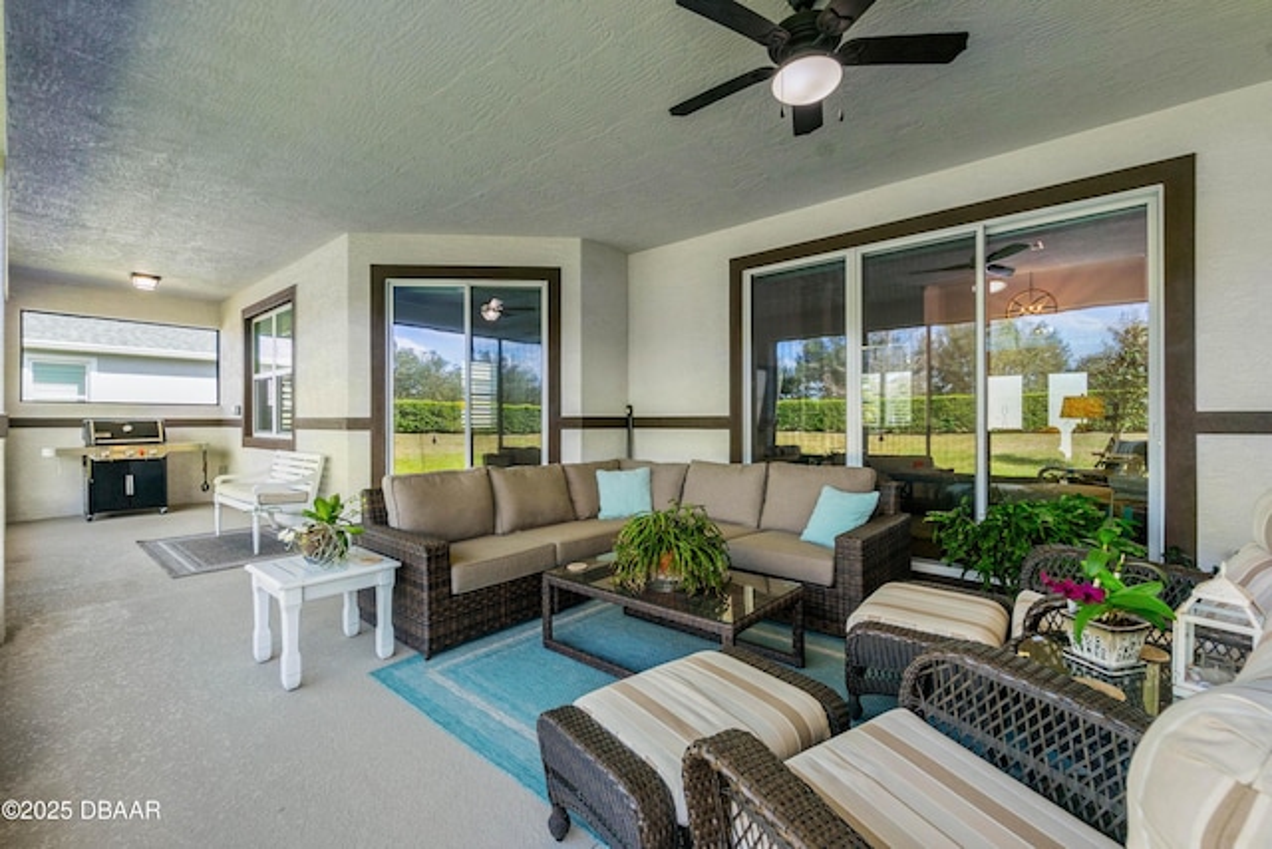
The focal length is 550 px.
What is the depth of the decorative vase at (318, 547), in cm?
268.9
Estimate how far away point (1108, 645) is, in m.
1.52
